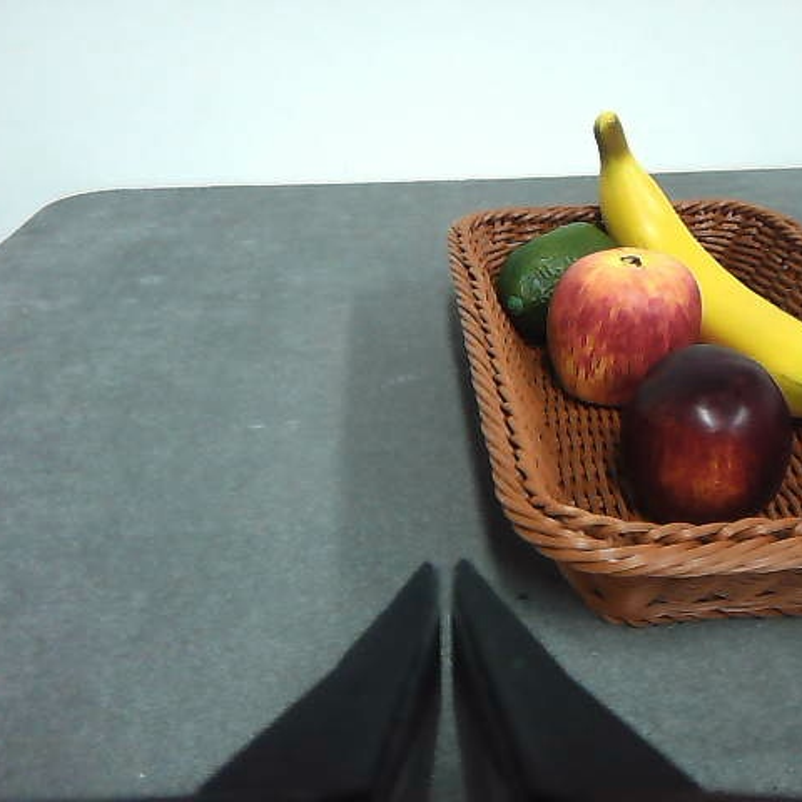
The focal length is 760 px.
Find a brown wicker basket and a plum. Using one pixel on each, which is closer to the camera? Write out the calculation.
Brown wicker basket: at (568, 520), depth ≈ 21.8 cm
Plum: at (705, 431), depth ≈ 26.5 cm
Depths: 21.8 < 26.5
Closer to the camera: brown wicker basket
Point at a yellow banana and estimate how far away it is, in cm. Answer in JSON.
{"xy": [719, 284], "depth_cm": 38.0}
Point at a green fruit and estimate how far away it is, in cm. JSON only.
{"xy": [550, 269], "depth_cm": 39.0}
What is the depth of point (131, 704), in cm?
23.7
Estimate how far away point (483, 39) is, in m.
0.649
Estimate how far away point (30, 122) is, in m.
0.648
